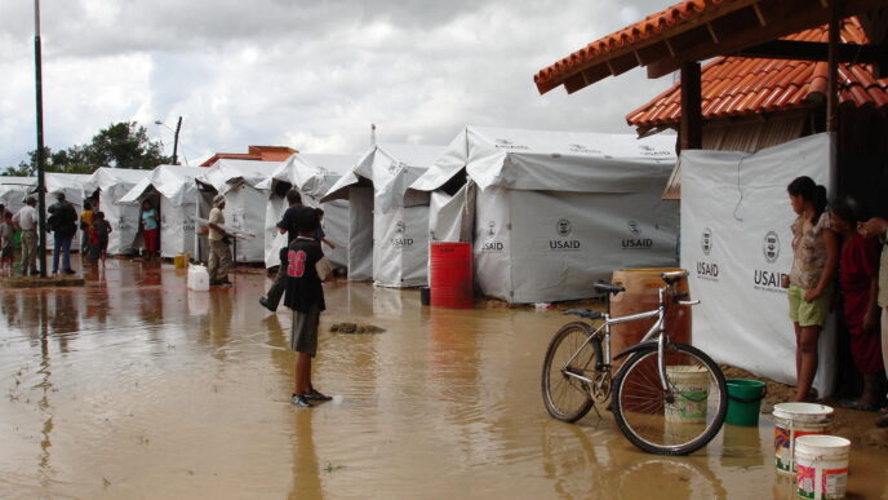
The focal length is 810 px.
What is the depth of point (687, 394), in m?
5.504
